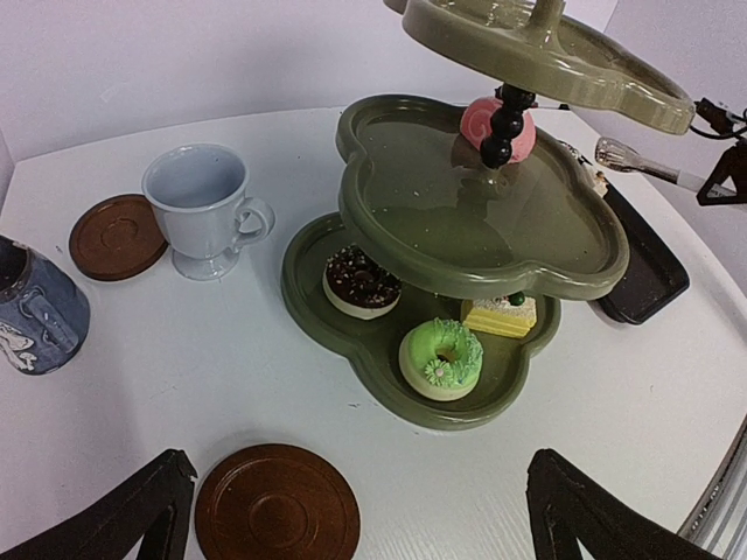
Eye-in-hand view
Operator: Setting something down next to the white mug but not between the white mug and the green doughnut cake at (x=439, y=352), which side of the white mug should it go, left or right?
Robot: left
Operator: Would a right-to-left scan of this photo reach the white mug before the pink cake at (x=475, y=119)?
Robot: no
